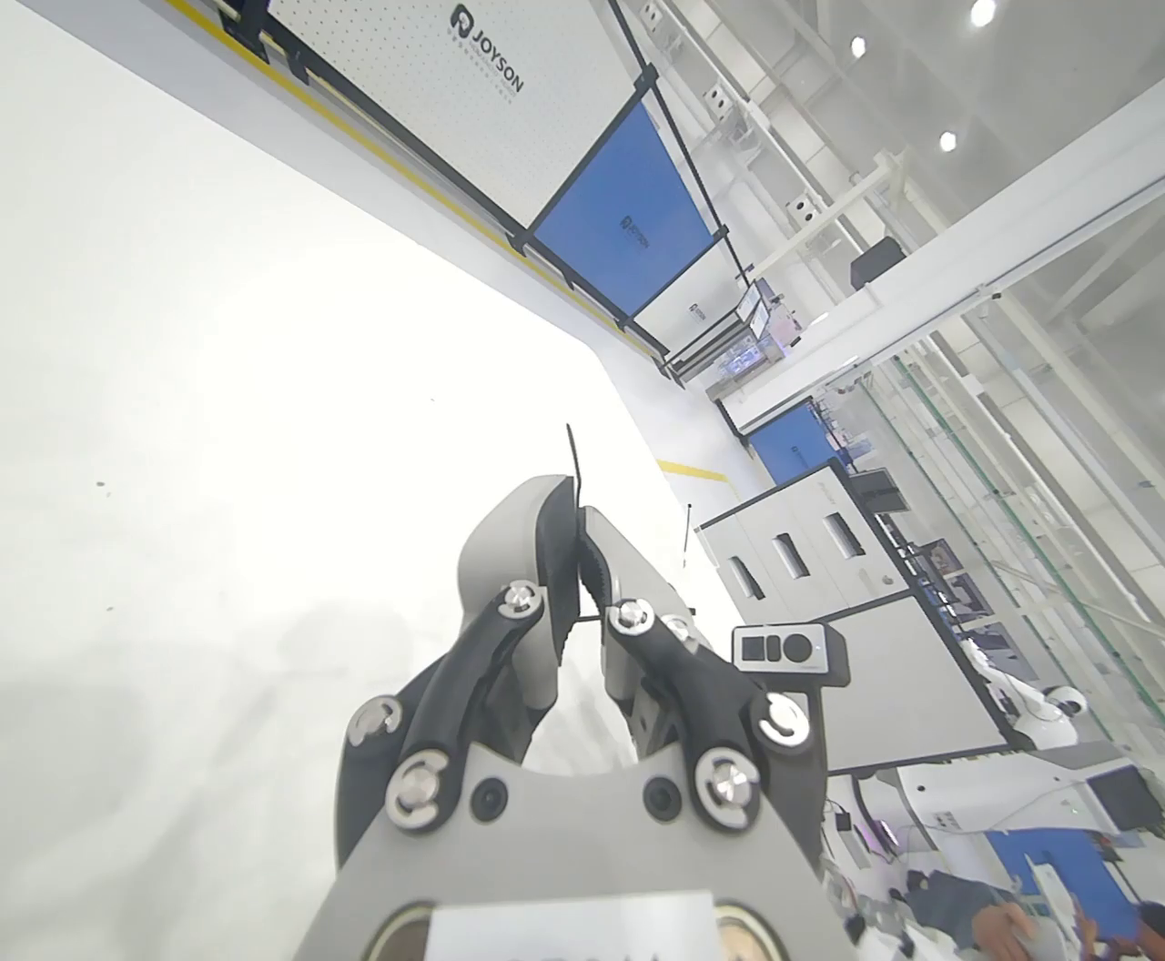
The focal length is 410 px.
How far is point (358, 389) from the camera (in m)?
0.28
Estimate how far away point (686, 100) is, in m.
3.91
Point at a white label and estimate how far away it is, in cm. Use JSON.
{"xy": [637, 925], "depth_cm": 4.8}
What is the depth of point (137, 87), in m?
0.26
